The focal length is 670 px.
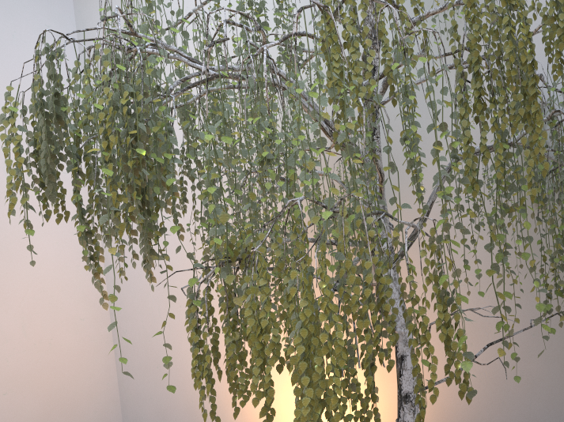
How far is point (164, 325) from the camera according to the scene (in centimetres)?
229

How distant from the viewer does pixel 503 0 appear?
1.63 m

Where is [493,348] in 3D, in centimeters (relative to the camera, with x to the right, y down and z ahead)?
(94, 61, 286)

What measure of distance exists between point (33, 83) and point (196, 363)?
911 millimetres

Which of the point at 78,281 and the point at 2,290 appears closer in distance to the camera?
the point at 2,290

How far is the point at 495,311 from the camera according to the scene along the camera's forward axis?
1.81m

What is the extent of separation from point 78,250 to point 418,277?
223 cm

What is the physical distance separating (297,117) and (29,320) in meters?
3.01

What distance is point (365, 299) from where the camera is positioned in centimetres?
150

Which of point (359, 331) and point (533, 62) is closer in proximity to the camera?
point (359, 331)

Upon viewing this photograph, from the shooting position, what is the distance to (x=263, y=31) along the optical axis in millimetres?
2290

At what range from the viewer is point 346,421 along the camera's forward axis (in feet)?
5.55

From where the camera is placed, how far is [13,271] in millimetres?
4122

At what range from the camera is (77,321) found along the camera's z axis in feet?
14.2

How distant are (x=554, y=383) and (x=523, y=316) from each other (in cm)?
33

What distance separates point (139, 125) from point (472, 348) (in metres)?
1.76

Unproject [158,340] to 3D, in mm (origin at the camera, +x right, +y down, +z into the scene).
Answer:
(-706, 776, 4231)

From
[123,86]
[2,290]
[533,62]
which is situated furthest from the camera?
[2,290]

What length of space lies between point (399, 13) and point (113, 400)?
3.28 meters

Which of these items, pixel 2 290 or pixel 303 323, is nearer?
pixel 303 323

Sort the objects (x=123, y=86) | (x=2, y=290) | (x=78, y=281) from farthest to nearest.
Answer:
1. (x=78, y=281)
2. (x=2, y=290)
3. (x=123, y=86)

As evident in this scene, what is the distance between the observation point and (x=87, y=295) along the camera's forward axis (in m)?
4.42

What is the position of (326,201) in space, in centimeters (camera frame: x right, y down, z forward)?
(9, -2, 152)
